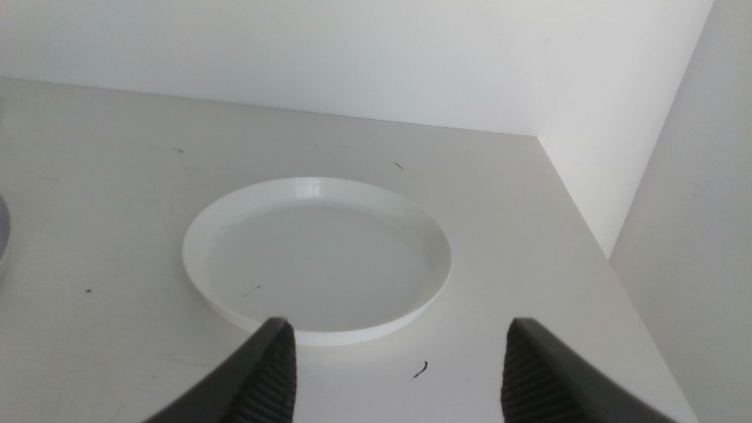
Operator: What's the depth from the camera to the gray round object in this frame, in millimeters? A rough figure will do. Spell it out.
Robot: three hundred seventy-seven millimetres
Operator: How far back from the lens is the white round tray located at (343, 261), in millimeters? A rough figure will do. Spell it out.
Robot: three hundred eighty-seven millimetres
